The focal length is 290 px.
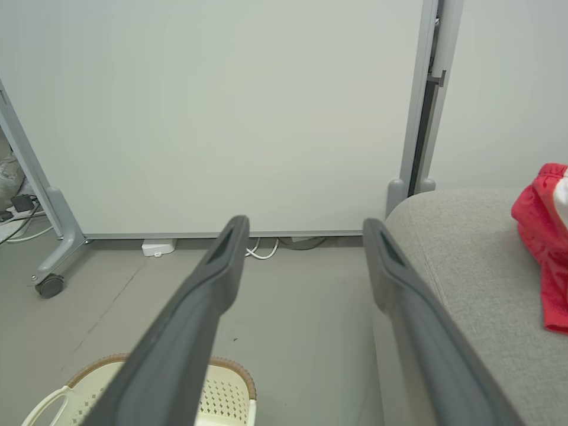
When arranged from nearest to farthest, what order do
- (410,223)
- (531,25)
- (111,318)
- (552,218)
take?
(552,218) → (410,223) → (531,25) → (111,318)

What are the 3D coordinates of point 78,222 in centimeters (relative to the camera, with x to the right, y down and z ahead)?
(-60.5, 2.7, 88.5)

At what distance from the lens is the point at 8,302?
2.608 ft

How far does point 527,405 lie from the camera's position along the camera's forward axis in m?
0.180

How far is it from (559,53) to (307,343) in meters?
0.798

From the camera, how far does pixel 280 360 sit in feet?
1.939

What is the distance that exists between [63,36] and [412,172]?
0.845 meters

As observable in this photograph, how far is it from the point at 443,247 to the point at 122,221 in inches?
33.43

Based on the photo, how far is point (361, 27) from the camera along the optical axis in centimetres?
55.0

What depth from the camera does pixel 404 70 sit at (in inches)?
22.90

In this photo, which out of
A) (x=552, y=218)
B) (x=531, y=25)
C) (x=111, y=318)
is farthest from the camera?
(x=111, y=318)

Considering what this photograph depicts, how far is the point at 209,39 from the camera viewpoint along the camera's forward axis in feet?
1.941

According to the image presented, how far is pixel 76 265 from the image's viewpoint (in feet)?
2.962

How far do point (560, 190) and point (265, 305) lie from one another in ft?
2.036

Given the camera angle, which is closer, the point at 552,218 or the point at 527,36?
the point at 552,218

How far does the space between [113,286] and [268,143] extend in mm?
571

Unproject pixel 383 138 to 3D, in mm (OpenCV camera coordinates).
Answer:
(235, -177, 663)

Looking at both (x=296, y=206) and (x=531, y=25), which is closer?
(x=531, y=25)

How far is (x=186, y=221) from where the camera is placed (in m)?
0.846

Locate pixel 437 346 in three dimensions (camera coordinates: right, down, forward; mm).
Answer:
(33, 29, 59)

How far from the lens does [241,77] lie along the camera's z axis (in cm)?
62.5

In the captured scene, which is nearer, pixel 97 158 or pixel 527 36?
pixel 527 36

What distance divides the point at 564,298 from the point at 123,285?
0.908 m
